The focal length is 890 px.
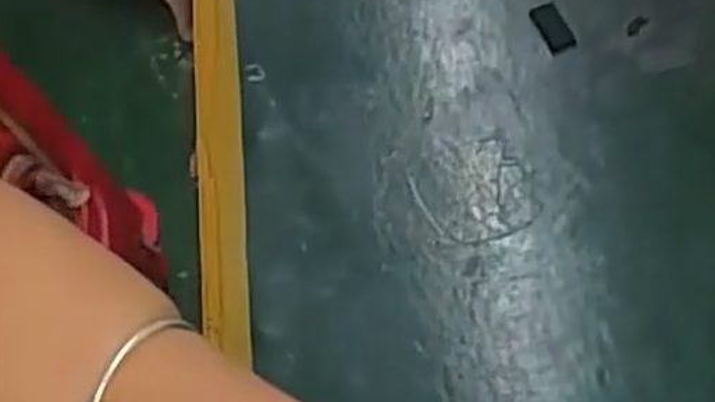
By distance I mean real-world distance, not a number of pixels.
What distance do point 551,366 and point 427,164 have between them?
88mm

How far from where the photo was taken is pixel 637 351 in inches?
10.95

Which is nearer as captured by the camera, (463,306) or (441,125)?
(463,306)

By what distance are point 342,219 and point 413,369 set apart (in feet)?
0.20

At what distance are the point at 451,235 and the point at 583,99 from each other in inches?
3.03

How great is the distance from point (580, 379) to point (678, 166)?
0.09 m

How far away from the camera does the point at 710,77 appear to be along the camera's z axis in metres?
0.33

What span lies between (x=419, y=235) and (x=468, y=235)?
0.02m

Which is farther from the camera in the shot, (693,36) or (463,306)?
(693,36)

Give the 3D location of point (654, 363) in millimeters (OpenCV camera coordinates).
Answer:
(95, 52, 275)

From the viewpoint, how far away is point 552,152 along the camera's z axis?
0.32 metres

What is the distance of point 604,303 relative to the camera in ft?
0.95

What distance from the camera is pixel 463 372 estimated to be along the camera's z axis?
28.3 cm

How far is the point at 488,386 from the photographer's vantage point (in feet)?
0.92

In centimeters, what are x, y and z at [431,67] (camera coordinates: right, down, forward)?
(2.9, -5.1, 34.5)

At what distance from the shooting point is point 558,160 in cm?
31.8

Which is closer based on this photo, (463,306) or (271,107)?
(463,306)

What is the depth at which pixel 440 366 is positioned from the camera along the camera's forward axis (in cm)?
28.5

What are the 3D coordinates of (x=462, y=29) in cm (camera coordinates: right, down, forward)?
(4.2, -6.7, 35.2)

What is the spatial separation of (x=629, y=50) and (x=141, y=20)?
3.314 ft

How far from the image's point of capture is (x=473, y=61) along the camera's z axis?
34.4 centimetres
